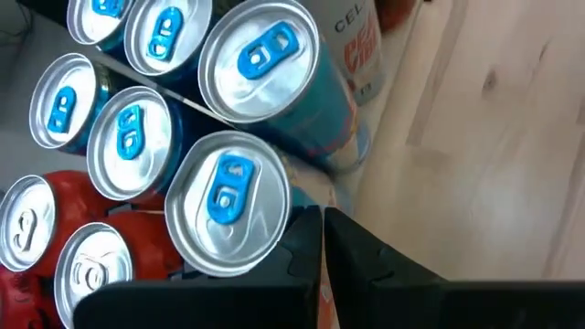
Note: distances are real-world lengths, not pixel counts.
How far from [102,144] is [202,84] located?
0.062 metres

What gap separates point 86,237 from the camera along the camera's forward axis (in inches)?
5.87

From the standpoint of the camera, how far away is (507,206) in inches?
8.86

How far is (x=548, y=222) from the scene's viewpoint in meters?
0.214

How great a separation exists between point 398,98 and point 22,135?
2.575 meters

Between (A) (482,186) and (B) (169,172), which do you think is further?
(A) (482,186)

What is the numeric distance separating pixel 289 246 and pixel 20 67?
2908 millimetres

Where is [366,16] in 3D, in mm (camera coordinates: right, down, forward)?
(35, -74, 145)

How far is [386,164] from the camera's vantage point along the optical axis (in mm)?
264

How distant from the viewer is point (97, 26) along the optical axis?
0.501 feet

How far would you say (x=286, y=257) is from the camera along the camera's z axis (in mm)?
67

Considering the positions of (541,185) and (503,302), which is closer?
(503,302)

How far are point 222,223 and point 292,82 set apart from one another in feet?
0.184

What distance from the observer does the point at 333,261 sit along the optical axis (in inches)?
3.40

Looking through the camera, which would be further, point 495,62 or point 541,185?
point 495,62

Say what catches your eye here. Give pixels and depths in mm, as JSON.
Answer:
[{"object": "blue-tabbed cans", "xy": [227, 201], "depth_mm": 107}]

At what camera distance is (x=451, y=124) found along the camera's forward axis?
249mm

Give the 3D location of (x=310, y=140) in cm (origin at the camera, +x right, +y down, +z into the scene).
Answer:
(0.7, -1.2, 13.5)
